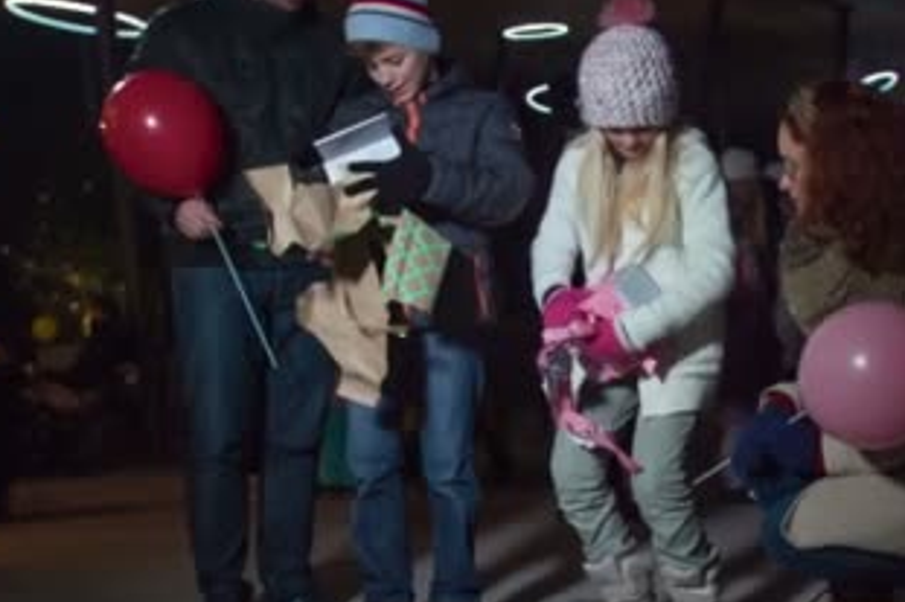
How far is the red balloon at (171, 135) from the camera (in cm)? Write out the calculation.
Edge pixels: (164, 70), (164, 198)
Physical size: about 27.8 cm
Size in pixels = 198 - 70 = 128 px
Focal length: about 1390 px
Depth = focal length * physical size / size in pixels = 1390 * 27.8 / 128 = 301.9 cm
